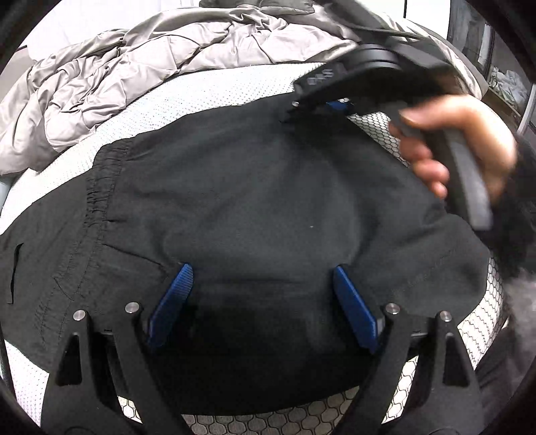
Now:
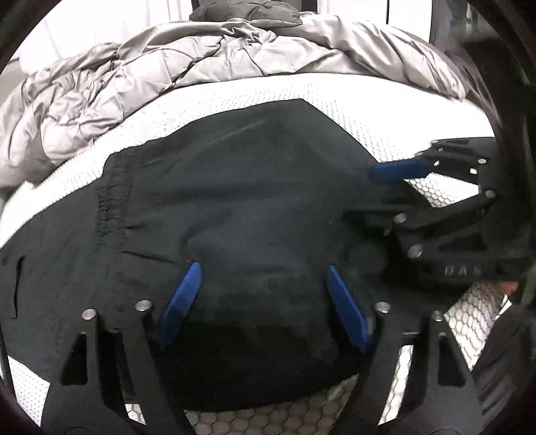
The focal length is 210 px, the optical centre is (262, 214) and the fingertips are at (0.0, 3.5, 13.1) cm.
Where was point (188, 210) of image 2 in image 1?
[174, 206]
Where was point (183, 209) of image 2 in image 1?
[169, 205]
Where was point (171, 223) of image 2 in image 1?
[155, 219]
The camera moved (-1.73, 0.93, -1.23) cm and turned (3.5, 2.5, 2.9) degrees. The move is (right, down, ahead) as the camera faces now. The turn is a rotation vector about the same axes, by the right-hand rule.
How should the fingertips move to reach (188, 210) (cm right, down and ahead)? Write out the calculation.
In image 1: (174, 206)
Lens distortion: too large to triangulate
Estimated depth ≈ 14.9 cm
Right of the camera ≈ -5.5 cm
Down from the camera ≈ -0.2 cm
From the fingertips = (right, down, depth) - fingertips = (-5.5, -0.2, 14.9) - (0.0, 3.5, 13.1) = (-5.5, -3.7, 1.8) cm
If I closed now, would that point be between the fingertips? no
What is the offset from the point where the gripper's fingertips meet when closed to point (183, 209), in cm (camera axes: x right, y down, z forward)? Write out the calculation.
In image 1: (169, 205)
Lens distortion: too large to triangulate
Estimated depth ≈ 15.0 cm
Right of the camera ≈ -5.9 cm
Down from the camera ≈ -0.3 cm
From the fingertips = (right, down, depth) - fingertips = (-5.9, -0.3, 15.0) - (0.0, 3.5, 13.1) = (-5.9, -3.8, 1.9) cm
If I closed now, would that point be between the fingertips? no
